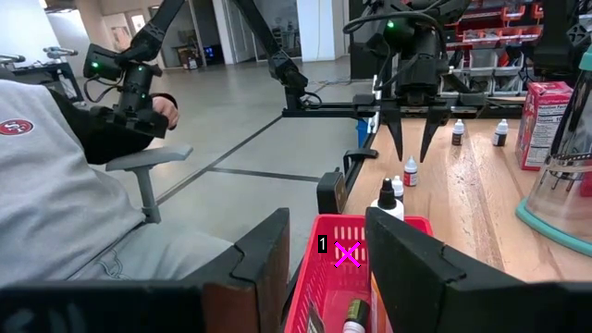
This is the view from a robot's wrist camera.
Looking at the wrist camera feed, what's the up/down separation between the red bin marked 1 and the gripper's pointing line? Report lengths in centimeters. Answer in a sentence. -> The vertical component of the red bin marked 1's offset from the gripper axis, in the wrist image, is 14.7 cm down.
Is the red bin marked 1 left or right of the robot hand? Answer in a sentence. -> In the photo, the red bin marked 1 is found to the right of the gripper.
